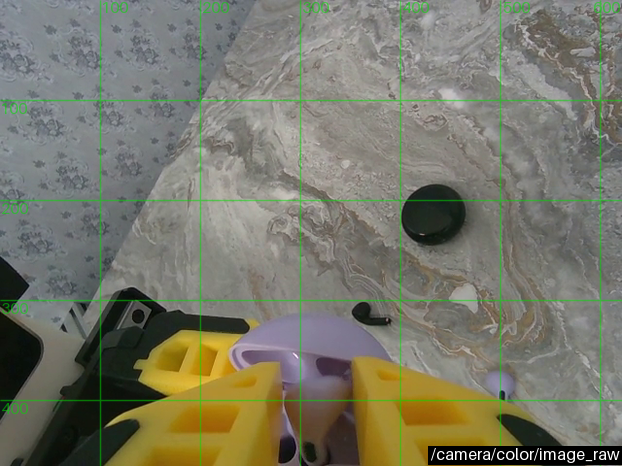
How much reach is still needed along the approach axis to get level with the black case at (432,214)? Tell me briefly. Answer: 19.7 centimeters more.
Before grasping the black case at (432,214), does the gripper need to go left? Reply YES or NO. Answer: NO
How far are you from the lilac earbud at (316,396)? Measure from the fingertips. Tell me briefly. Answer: roughly 0.6 centimeters
